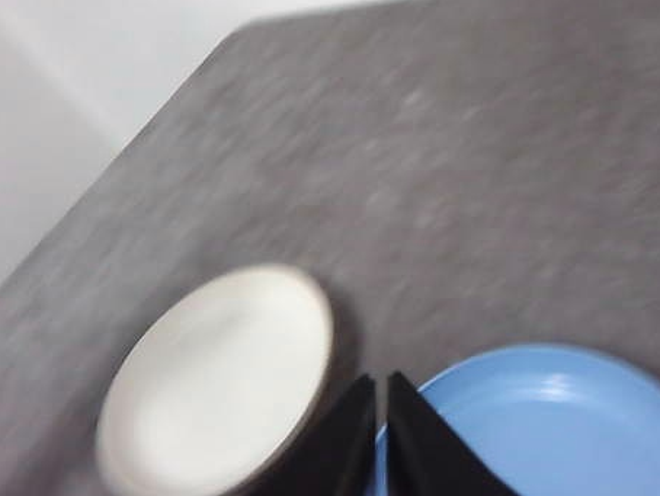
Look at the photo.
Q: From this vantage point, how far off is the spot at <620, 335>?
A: 0.390 m
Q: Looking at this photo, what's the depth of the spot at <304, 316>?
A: 0.508 m
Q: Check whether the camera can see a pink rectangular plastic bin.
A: no
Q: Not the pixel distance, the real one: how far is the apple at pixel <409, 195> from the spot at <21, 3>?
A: No apple in view, so I can't say.
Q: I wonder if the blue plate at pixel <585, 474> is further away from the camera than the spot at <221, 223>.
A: no
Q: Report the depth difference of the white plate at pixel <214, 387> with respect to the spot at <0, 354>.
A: -0.182 m
